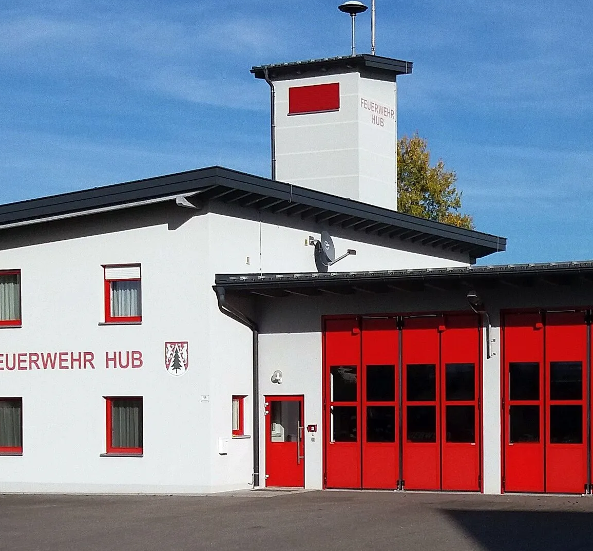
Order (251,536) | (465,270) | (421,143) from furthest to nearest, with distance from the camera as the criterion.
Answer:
(421,143), (465,270), (251,536)

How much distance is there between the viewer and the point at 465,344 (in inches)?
975

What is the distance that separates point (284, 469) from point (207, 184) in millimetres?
6058

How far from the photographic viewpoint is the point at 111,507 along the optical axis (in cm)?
2436

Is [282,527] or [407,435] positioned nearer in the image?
[282,527]

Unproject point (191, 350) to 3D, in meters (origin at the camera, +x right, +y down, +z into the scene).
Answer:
(-2.05, 1.47, 26.01)

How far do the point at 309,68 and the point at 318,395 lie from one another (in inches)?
412

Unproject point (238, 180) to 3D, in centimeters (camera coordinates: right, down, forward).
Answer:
(-111, -183, 2560)

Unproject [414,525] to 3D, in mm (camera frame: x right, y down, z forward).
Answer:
(1759, 3742, 19712)

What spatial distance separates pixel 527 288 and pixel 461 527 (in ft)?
20.4

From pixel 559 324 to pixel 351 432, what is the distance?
4820 mm

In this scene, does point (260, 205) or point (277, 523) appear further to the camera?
point (260, 205)

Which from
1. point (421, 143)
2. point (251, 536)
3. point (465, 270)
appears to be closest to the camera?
point (251, 536)

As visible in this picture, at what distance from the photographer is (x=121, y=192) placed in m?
26.3

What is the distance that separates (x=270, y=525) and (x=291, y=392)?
21.1 ft

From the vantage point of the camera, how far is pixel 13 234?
2872 centimetres

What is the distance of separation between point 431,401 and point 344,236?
21.7 ft

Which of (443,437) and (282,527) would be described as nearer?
(282,527)

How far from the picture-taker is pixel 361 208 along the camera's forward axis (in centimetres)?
2975

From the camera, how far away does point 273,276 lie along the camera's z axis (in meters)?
25.5

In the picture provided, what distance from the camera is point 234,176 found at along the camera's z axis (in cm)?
2551

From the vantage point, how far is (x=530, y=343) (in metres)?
24.1

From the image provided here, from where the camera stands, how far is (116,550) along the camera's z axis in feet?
60.2
